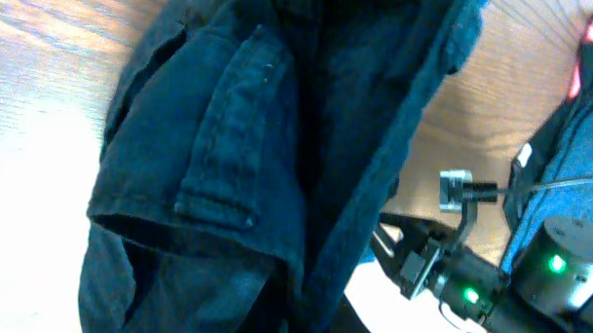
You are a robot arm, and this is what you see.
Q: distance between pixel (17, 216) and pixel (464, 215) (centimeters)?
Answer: 37.5cm.
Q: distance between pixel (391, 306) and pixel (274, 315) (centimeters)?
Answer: 46.1cm.
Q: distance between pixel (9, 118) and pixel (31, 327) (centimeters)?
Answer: 17.3cm.
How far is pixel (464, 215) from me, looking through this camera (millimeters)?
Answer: 295mm.
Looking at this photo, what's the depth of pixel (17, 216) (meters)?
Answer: 0.240m.
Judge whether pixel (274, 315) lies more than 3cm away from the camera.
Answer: Yes.
